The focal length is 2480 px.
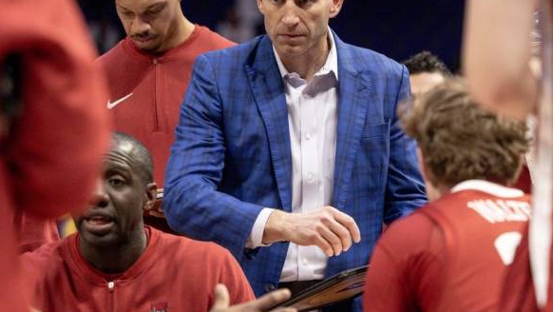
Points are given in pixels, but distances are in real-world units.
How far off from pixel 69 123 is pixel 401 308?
6.75 ft

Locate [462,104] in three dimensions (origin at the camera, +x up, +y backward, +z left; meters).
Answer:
(0.11, -5.38, -0.40)

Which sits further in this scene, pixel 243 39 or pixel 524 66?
pixel 243 39

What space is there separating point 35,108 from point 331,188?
4879 mm

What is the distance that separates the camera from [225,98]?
8.18 meters

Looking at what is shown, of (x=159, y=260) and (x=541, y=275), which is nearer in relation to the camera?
(x=541, y=275)

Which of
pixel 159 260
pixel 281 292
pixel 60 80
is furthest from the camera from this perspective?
pixel 159 260

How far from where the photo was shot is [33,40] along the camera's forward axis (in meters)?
3.14

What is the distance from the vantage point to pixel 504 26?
3434 mm

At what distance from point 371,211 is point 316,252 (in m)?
0.24

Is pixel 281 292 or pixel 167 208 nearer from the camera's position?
pixel 281 292

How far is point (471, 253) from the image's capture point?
5164 mm

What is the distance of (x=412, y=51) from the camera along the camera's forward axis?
19531mm

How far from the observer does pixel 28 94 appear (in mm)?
3248

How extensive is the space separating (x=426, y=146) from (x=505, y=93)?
201 centimetres

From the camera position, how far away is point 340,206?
8.00m

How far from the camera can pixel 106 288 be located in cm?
746

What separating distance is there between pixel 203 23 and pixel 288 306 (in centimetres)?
1334

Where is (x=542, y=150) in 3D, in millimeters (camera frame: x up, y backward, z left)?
(8, -3590, -384)

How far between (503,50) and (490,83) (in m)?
0.06

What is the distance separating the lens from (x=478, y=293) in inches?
201

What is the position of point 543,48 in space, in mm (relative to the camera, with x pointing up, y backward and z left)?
(155, -3563, -384)

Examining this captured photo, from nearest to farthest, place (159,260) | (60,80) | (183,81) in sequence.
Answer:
(60,80) → (159,260) → (183,81)
